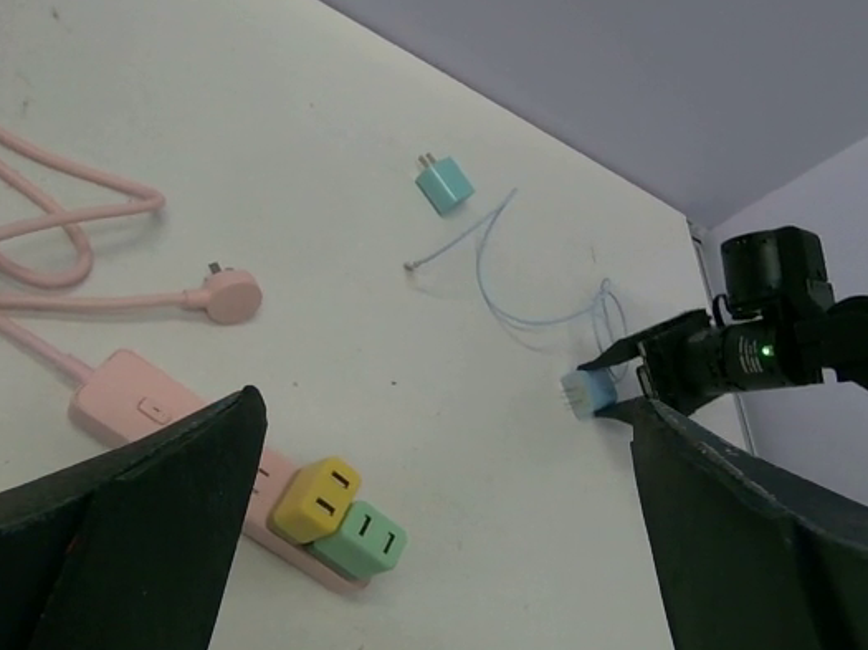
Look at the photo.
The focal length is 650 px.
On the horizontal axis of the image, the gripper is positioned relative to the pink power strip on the right.
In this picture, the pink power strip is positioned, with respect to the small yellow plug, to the left.
